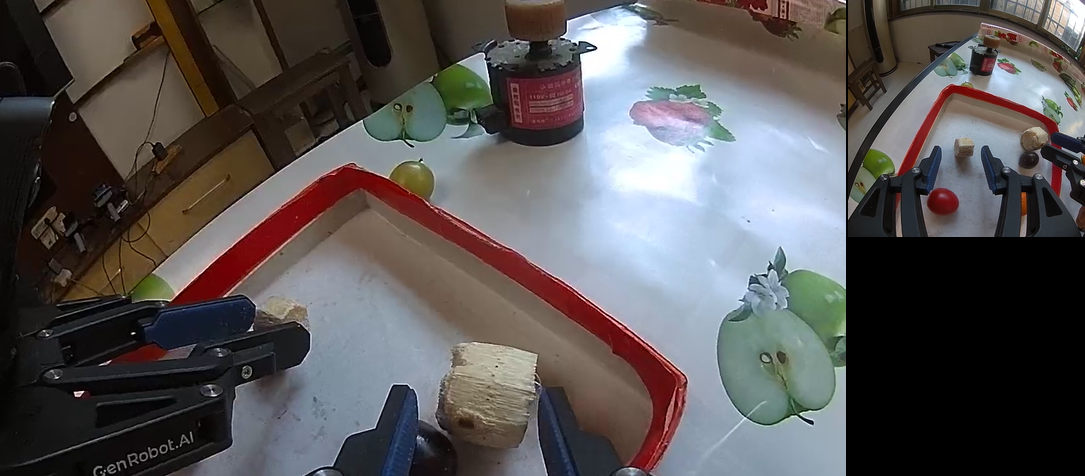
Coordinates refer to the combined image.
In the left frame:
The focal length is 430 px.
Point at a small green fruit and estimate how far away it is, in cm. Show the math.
Location: (413, 176)
Endpoints: (397, 164), (435, 187)
Span in pixels = sqrt((435 - 397)**2 + (187 - 164)**2) = 44 px
Actual span ~ 2.4 cm
Distance = focal length * actual span / span in pixels = 430 * 2.4 / 44 = 23.5 cm
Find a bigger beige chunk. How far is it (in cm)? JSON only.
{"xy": [490, 404], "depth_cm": 12.4}
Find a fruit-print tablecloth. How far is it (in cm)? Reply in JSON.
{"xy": [670, 239], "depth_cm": 19.2}
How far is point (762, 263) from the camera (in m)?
0.174
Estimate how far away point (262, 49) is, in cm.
152.4
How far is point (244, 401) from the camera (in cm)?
17.6
